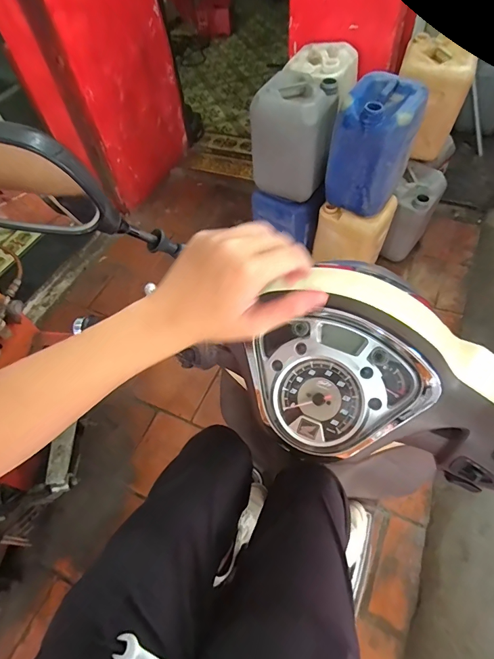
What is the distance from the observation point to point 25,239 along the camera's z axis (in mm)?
2030

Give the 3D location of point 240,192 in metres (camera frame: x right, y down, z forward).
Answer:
(-0.037, -0.784, 2.165)

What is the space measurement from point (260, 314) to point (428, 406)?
193 millimetres

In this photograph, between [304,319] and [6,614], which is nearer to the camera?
[304,319]

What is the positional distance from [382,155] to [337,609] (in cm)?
124.1

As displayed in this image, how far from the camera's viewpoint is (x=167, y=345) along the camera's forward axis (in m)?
0.305

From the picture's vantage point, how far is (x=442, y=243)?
1943 millimetres

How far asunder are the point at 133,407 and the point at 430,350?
1.644 m

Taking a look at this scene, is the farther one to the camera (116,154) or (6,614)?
(116,154)

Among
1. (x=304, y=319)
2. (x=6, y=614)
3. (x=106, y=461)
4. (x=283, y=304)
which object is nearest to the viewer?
(x=283, y=304)

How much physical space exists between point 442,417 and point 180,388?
1470 mm

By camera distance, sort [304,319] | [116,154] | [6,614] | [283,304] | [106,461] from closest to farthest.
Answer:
[283,304], [304,319], [6,614], [106,461], [116,154]

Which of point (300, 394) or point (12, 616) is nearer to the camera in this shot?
point (300, 394)

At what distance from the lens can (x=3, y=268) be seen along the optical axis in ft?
6.770

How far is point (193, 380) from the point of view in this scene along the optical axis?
168.5cm

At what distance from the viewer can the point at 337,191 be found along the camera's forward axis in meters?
1.437

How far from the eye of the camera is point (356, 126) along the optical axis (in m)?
1.201

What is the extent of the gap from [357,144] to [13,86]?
7.123 ft

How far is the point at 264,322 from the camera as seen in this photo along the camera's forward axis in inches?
11.83

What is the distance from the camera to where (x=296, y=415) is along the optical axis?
1.357 feet

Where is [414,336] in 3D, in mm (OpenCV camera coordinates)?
(158, 7, 357)

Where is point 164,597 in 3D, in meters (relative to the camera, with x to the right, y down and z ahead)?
(-0.094, 0.305, 0.431)

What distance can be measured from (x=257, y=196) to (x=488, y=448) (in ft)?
4.738
